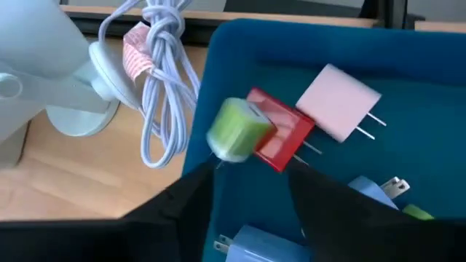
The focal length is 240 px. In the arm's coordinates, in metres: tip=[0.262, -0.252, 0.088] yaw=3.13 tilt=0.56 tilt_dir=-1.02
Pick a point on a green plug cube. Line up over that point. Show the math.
Green plug cube: at (240, 130)
Where the gripper would land: (276, 164)
Gap right in the picture: about -0.014 m
Gap up in the picture: about 0.021 m
Picture right, in the arm's axes = (cos(yaw), sin(yaw)) = (cos(3.13), sin(3.13)) = (-1.000, 0.012)
Picture up, in the arm's axes = (-sin(yaw), cos(yaw)) = (-0.012, -1.000)
Move = gap right * picture right + gap up * picture up = -0.014 * (-1.000, 0.012) + 0.021 * (-0.012, -1.000) = (0.014, -0.021) m
Goal = tip + move = (0.262, -0.252) + (0.014, -0.021) = (0.276, -0.273) m
Distance to move = sqrt(0.014^2 + (-0.021)^2) = 0.025 m
Lined up before the move (within 0.02 m)? 0.025 >= 0.02, so no
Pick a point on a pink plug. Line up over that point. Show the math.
Pink plug: at (338, 98)
Where the gripper would land: (276, 164)
Gap right in the picture: about 0.044 m
Gap up in the picture: about 0.046 m
Picture right, in the arm's axes = (cos(yaw), sin(yaw)) = (cos(3.13), sin(3.13)) = (-1.000, 0.012)
Picture up, in the arm's axes = (-sin(yaw), cos(yaw)) = (-0.012, -1.000)
Move = gap right * picture right + gap up * picture up = 0.044 * (-1.000, 0.012) + 0.046 * (-0.012, -1.000) = (-0.045, -0.045) m
Goal = tip + move = (0.262, -0.252) + (-0.045, -0.045) = (0.217, -0.297) m
Distance to move = sqrt((-0.045)^2 + (-0.045)^2) = 0.064 m
Lined up before the move (within 0.02 m)? 0.064 >= 0.02, so no
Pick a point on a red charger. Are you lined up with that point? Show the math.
Red charger: at (283, 138)
Where the gripper would land: (276, 164)
Gap right in the picture: about 0.007 m
Gap up in the picture: about 0.019 m
Picture right, in the arm's axes = (cos(yaw), sin(yaw)) = (cos(3.13), sin(3.13)) = (-1.000, 0.012)
Picture up, in the arm's axes = (-sin(yaw), cos(yaw)) = (-0.012, -1.000)
Move = gap right * picture right + gap up * picture up = 0.007 * (-1.000, 0.012) + 0.019 * (-0.012, -1.000) = (-0.007, -0.019) m
Goal = tip + move = (0.262, -0.252) + (-0.007, -0.019) = (0.255, -0.271) m
Distance to move = sqrt((-0.007)^2 + (-0.019)^2) = 0.02025 m
Lined up (within 0.02 m)? 0.02025 >= 0.02, so no
